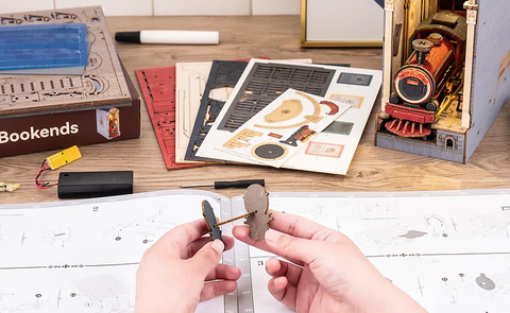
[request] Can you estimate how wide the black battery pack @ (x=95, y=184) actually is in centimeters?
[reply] The real-world width of the black battery pack @ (x=95, y=184) is close to 2 cm.
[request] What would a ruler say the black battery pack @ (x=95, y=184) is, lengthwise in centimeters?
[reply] Lengthwise, the black battery pack @ (x=95, y=184) comes in at around 7 cm.
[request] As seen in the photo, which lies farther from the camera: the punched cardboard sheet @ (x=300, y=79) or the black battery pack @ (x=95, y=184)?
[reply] Of the punched cardboard sheet @ (x=300, y=79) and the black battery pack @ (x=95, y=184), the one sitting further away is the punched cardboard sheet.
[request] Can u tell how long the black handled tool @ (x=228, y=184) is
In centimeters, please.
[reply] The real-world length of the black handled tool @ (x=228, y=184) comes to approximately 8 cm.
